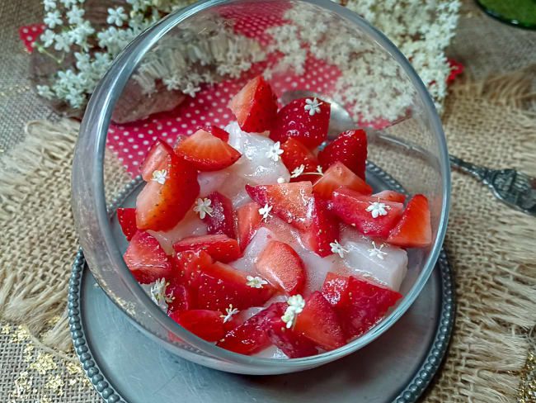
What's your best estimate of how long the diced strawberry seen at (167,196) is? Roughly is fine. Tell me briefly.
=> Roughly 1 inch at its longest.
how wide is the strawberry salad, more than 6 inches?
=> No
